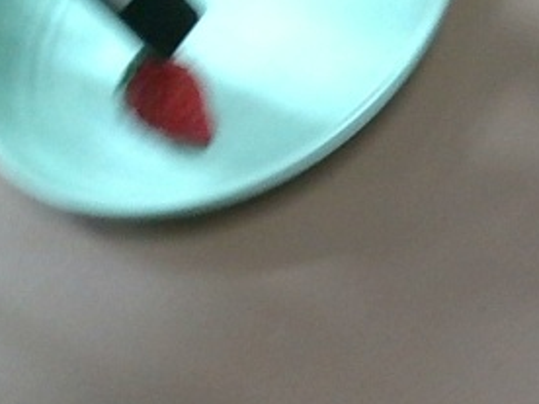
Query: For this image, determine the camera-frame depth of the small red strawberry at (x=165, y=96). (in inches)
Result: About 10.3 inches.
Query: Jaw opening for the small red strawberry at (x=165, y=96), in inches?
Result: About 1.3 inches.
